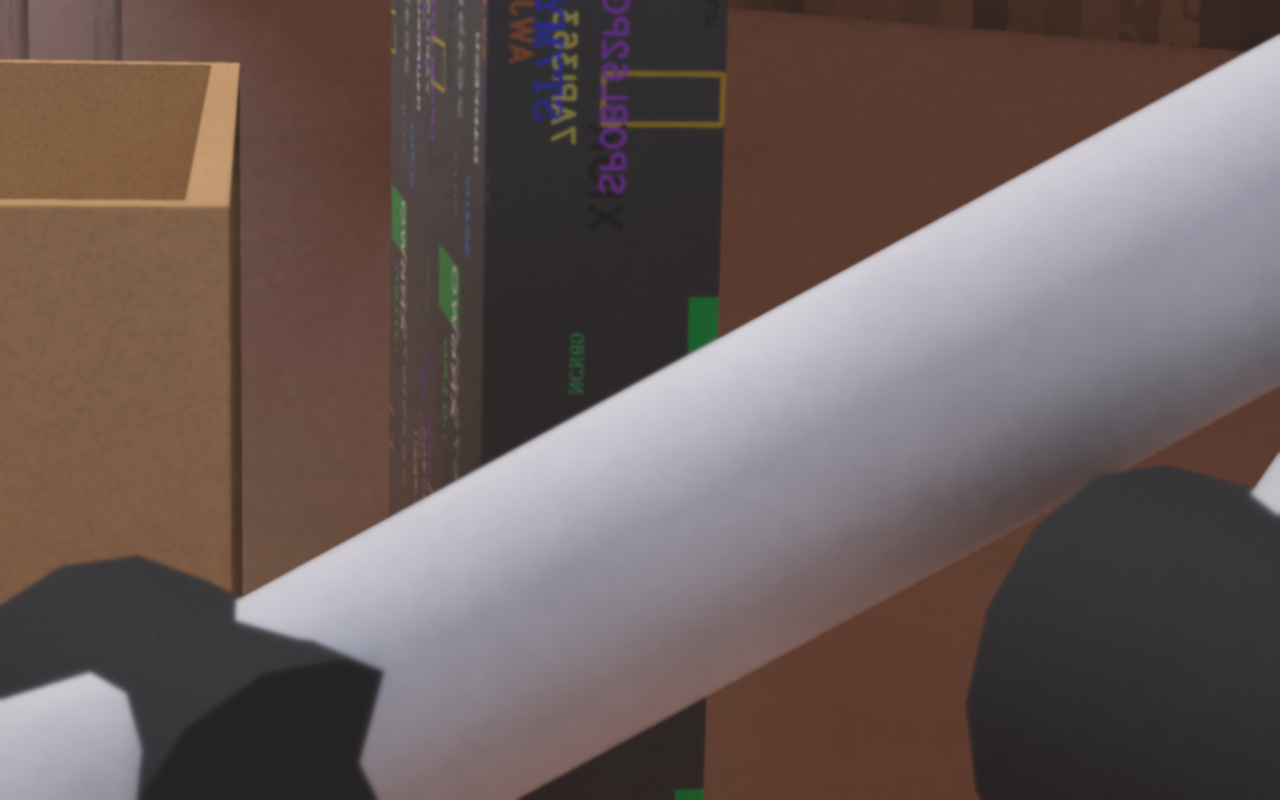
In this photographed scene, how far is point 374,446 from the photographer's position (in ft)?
4.182

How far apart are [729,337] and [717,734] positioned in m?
0.514

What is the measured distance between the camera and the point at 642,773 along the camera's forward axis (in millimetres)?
587

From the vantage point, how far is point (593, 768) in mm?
585

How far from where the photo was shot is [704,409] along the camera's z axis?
362 millimetres

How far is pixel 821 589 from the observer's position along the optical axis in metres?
0.363

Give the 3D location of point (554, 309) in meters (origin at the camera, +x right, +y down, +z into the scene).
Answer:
(-0.018, -0.019, 0.562)

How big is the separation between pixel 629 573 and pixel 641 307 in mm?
212

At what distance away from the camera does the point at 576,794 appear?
0.585 meters

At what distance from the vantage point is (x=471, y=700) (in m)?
0.358

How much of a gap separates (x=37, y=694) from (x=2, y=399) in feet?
0.435

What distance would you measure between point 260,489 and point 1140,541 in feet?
2.899

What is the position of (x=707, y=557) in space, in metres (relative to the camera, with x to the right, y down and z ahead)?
(0.009, 0.021, 0.357)

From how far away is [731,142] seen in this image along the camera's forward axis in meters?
2.602

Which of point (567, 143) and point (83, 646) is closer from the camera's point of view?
point (83, 646)

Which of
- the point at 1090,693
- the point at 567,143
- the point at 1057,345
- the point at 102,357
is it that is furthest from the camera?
the point at 567,143

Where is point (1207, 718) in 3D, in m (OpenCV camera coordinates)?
(0.066, 0.037, 0.312)

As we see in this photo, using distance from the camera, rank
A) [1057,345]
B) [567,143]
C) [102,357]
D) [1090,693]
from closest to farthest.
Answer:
[1090,693]
[1057,345]
[102,357]
[567,143]

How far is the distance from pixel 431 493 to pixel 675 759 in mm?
106

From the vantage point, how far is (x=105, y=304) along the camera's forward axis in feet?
1.548

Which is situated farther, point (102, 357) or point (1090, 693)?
point (102, 357)

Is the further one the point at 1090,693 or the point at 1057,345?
the point at 1057,345

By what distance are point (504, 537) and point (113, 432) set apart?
0.455ft
